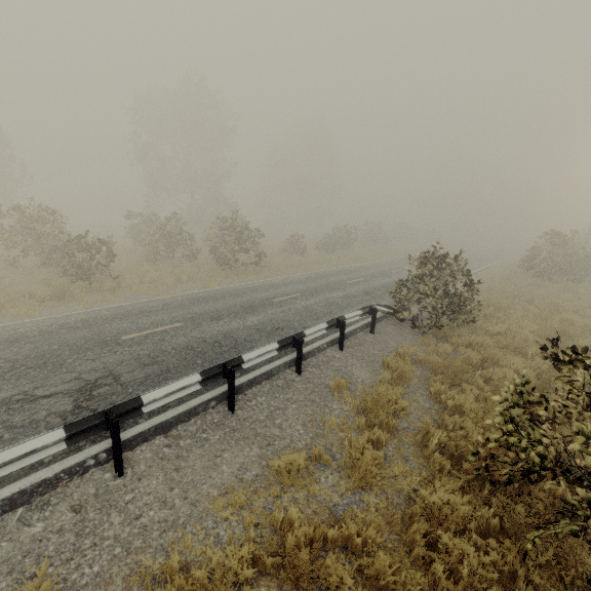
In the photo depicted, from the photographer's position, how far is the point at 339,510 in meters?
4.11

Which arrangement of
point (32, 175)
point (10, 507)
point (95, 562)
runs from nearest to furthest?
1. point (95, 562)
2. point (10, 507)
3. point (32, 175)

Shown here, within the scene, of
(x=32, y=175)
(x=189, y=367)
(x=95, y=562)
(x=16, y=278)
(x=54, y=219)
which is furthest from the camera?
(x=32, y=175)

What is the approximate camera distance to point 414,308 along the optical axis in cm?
1394

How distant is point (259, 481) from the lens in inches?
176

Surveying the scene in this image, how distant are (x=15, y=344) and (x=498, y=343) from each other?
1298 centimetres

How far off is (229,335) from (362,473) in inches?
219

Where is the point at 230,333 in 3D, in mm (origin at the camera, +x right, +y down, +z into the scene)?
(-1839, 1088, 9189)

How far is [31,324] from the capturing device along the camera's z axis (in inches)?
364

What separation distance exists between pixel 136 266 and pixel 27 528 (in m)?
16.8

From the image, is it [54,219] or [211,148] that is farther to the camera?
[211,148]

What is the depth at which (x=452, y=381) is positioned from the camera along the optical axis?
7.46 metres

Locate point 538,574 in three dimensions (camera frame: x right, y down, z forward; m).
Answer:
(2.60, 2.99, 3.51)

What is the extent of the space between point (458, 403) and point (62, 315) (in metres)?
11.3

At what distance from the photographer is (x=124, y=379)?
6481mm

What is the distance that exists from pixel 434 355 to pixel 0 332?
11.1m

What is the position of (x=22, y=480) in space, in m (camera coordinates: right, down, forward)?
(-3.45, 2.34, 4.05)

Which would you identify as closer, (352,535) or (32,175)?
(352,535)

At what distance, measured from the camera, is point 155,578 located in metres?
3.21

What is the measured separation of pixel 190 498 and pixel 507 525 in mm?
3906

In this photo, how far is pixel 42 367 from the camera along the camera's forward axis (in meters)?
6.66

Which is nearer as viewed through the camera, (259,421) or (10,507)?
(10,507)

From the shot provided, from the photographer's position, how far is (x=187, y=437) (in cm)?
524
